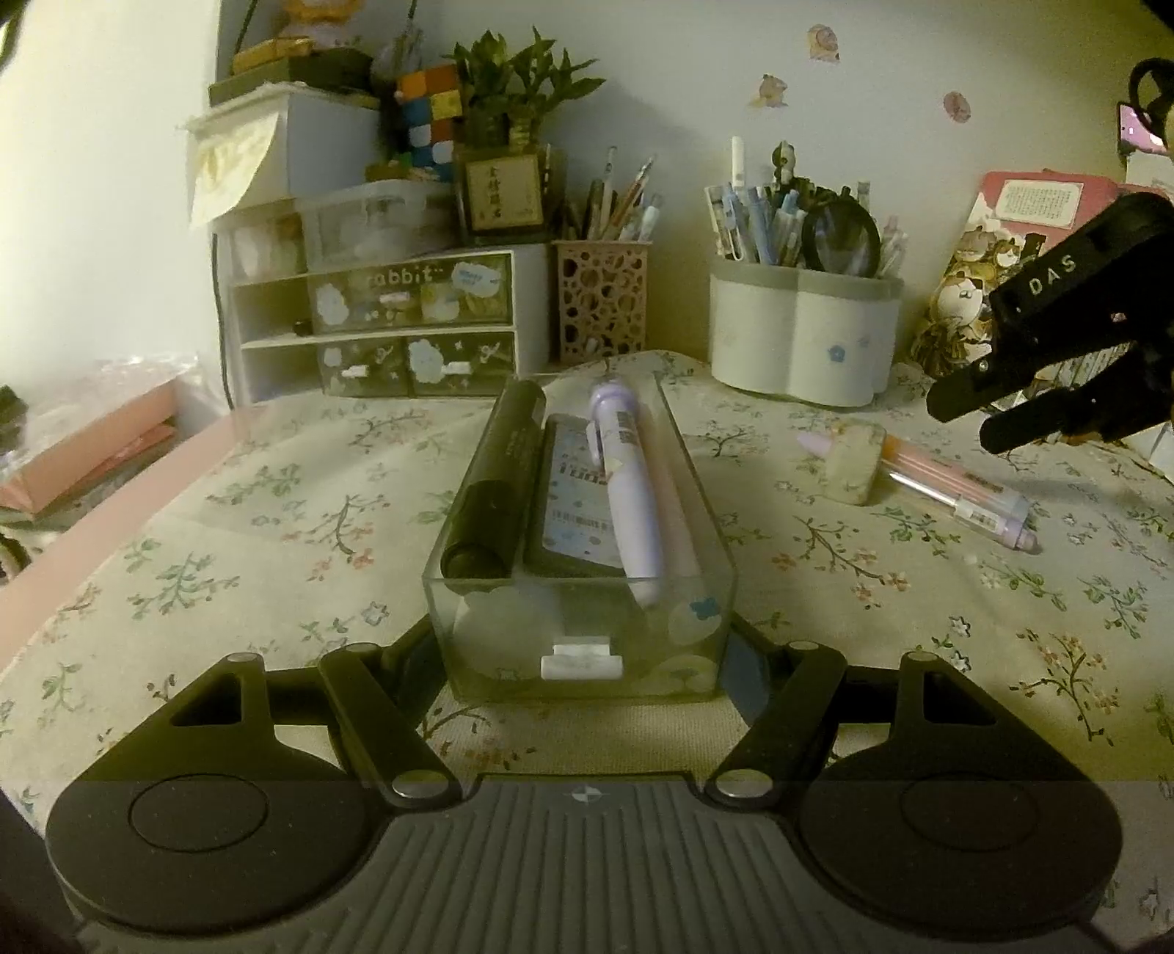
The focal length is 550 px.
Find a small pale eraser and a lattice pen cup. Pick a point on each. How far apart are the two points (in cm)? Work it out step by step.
Small pale eraser: at (850, 468), depth ≈ 23.2 cm
Lattice pen cup: at (601, 276), depth ≈ 38.9 cm
Difference in the image plane ≈ 18.7 cm
Depth difference = 38.9 - 23.2 = 15.7 cm
Total distance = √(difference in the image plane² + depth difference²) = √(18.7² + 15.7²) = 24.4 cm
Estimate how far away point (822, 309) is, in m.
0.30
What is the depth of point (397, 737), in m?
0.07
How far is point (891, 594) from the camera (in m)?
0.17
